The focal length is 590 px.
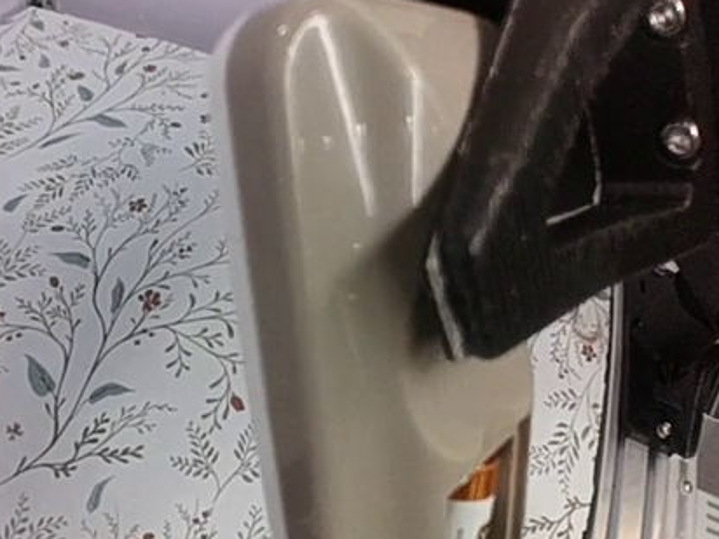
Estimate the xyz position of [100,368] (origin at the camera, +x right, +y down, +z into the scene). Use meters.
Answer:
(-0.155, 0.060, 0.332)

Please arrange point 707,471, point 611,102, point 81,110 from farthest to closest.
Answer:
1. point 81,110
2. point 707,471
3. point 611,102

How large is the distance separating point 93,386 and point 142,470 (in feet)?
0.203

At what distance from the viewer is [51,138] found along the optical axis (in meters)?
0.452

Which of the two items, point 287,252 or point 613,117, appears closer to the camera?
point 287,252

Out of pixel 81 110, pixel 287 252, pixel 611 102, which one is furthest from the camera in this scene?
pixel 81 110

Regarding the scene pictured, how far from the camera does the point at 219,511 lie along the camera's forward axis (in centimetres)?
29.6

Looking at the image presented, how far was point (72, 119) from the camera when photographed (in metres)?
0.474

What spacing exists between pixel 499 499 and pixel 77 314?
332 millimetres

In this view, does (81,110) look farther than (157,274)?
Yes

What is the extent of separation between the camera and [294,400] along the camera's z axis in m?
0.060

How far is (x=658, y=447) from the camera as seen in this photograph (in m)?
0.393

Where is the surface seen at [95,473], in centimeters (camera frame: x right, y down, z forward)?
(-14.3, 11.2, 29.0)

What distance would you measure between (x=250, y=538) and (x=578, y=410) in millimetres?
245

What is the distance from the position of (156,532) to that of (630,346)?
1.240 ft

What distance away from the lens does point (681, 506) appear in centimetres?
36.7

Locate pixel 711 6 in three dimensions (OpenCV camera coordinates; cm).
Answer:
(6.6, -4.8, 9.0)

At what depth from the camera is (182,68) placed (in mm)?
560

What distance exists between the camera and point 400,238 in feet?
0.193

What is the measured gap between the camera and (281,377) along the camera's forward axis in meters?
0.060

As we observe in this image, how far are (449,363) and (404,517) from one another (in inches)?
0.74

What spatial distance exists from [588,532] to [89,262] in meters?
0.380

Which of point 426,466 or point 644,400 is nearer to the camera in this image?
point 426,466
